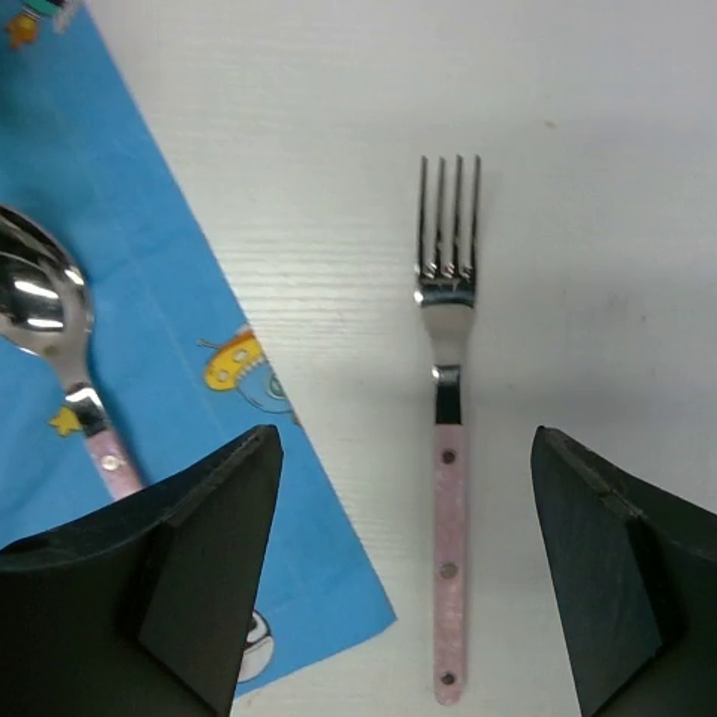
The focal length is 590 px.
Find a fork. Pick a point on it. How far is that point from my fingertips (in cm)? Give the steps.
Where the fingertips would meet: at (402, 438), depth ~ 14.9 cm
Fork: at (445, 275), depth ~ 23.0 cm
Forward = object depth - fingertip depth = 23.0 - 14.9 = 8.1 cm
Right of the fingertips ~ 1.7 cm
Down from the fingertips ~ -5.2 cm
Total distance = sqrt(forward**2 + right**2 + down**2) = sqrt(8.1**2 + 1.7**2 + (-5.2)**2) = 9.8 cm
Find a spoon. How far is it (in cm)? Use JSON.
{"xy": [24, 284], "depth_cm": 21.4}
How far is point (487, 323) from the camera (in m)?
0.23
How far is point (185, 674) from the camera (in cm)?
8.7
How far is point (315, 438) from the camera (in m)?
0.24
